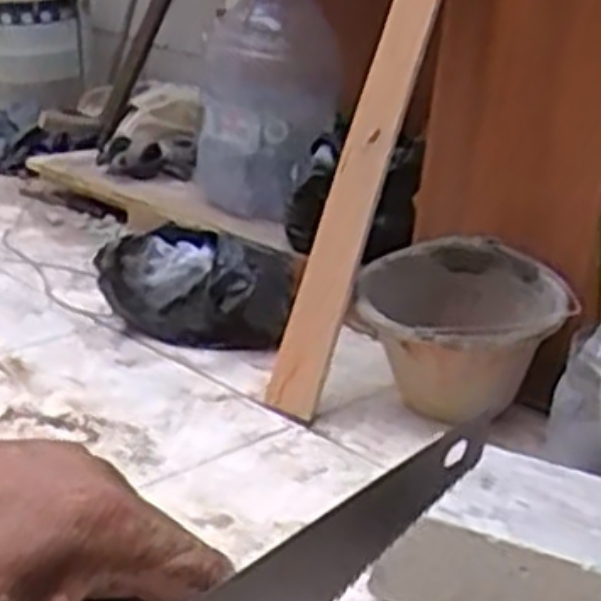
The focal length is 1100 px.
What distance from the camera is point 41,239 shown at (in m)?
1.938

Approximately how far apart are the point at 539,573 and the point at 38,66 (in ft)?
6.294

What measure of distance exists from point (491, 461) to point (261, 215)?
0.868 metres

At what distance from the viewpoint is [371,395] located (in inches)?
58.39

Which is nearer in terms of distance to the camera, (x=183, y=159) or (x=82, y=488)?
(x=82, y=488)

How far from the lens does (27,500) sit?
1.146 ft

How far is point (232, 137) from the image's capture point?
1853 mm

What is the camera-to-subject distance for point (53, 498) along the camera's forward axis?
352 mm

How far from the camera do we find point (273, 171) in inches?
74.29

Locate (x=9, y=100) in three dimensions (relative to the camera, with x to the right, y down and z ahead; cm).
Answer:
(-64.8, -44.5, 243.9)

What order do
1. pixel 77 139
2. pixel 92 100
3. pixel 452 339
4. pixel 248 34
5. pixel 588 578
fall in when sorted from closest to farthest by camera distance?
1. pixel 588 578
2. pixel 452 339
3. pixel 248 34
4. pixel 77 139
5. pixel 92 100

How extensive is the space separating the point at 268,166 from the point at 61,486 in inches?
61.81

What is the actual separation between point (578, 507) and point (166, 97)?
175.1 cm

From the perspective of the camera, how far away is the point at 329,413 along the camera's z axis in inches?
54.66

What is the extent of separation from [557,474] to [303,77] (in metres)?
0.959

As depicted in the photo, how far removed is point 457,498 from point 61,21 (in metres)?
1.829

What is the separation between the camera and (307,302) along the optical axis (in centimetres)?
154.2

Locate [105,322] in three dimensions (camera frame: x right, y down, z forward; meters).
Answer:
(-0.285, 0.032, 1.614)

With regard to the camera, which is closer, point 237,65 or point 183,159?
point 237,65

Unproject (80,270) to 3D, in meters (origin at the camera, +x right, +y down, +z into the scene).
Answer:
(-0.356, -0.050, 1.780)

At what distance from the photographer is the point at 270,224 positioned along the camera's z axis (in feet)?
5.985

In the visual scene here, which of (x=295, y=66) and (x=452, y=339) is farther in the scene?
(x=295, y=66)

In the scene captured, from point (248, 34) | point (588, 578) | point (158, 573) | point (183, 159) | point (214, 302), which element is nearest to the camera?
point (158, 573)
